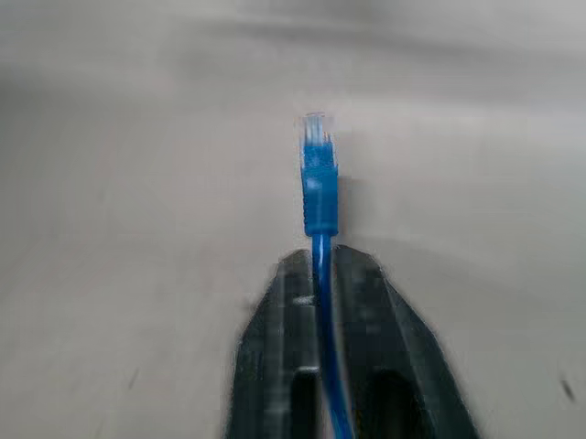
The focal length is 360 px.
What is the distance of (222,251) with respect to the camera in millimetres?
110

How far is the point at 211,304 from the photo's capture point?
0.102m

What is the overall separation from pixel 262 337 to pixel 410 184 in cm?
8.2

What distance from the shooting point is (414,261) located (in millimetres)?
110

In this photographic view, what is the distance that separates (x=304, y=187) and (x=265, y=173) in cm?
2.8

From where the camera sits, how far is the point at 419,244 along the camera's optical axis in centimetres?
11.3

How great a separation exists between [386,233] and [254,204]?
0.044 meters

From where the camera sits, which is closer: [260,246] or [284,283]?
[284,283]

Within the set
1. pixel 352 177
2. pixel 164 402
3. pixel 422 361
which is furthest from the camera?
pixel 352 177

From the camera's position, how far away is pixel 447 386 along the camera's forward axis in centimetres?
6.0

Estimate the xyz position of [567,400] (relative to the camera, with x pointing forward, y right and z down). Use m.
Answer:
(0.092, 0.071, 0.046)

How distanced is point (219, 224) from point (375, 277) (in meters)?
0.055

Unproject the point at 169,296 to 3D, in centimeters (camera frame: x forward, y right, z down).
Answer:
(10.2, -3.4, 2.2)

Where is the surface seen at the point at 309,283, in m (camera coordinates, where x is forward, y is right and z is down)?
(0.078, 0.004, 0.014)

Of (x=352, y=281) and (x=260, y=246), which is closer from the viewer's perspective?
(x=352, y=281)

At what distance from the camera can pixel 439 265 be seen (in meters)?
0.110

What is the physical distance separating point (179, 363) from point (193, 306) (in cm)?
1.5

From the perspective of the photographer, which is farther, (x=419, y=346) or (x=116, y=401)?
(x=116, y=401)

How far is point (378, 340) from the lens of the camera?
2.59 inches

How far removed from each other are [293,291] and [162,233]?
0.055 m

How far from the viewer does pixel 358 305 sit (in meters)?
0.072

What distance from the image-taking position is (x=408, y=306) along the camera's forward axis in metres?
0.072

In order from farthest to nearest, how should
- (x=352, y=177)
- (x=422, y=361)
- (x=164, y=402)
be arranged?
(x=352, y=177)
(x=164, y=402)
(x=422, y=361)
